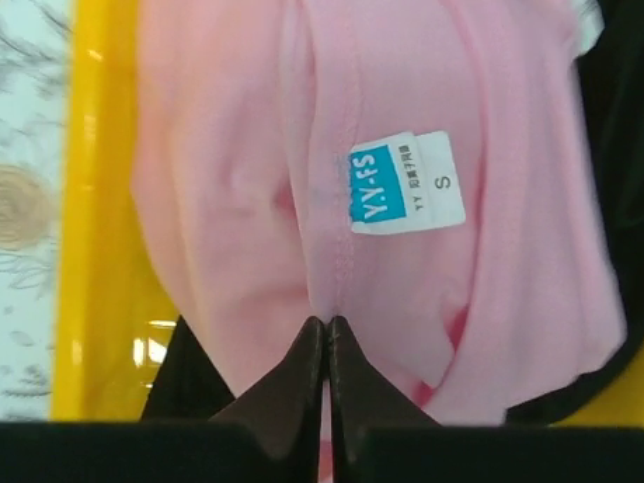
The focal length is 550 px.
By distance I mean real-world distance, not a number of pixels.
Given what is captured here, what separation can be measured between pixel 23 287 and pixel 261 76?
159 millimetres

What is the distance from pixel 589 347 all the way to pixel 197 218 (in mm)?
147

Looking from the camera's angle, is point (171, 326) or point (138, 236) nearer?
point (138, 236)

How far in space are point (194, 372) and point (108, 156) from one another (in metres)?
0.102

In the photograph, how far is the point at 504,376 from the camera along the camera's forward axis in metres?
0.186

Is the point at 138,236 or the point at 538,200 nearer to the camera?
the point at 538,200

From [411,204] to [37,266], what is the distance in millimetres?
180

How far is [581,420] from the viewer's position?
0.256 meters

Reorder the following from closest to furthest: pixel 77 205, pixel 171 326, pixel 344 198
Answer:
1. pixel 344 198
2. pixel 77 205
3. pixel 171 326

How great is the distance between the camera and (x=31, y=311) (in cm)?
25.8

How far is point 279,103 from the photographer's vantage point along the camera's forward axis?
17.7 centimetres

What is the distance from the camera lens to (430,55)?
0.587 feet

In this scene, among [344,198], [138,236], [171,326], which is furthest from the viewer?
[171,326]

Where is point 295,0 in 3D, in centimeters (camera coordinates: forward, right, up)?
(17.5, -0.8, 7.6)

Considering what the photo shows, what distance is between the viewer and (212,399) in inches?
9.62

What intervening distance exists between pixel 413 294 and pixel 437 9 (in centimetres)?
9.3

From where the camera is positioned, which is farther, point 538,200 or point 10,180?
point 10,180

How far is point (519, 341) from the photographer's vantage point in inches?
7.36

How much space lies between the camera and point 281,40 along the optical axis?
178 mm

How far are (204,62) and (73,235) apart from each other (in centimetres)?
7.5

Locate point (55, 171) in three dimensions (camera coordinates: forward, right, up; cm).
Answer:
(24.9, -12.0, 3.1)

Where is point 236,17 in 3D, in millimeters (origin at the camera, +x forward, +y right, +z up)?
(188, -29, 75)

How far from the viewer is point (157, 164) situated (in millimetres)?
209
